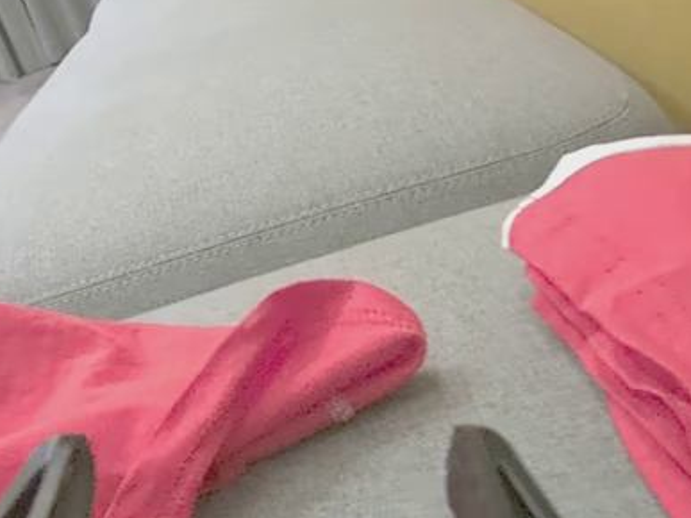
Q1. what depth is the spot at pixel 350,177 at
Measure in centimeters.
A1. about 54.7 cm

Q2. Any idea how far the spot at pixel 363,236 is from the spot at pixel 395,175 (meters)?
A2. about 0.040 m

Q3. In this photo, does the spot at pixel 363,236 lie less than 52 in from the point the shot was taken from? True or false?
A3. true

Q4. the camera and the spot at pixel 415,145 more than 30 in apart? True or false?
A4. false

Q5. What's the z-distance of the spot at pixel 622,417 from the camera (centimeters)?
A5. about 21.9 cm

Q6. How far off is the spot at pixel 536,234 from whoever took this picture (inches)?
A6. about 10.6 in

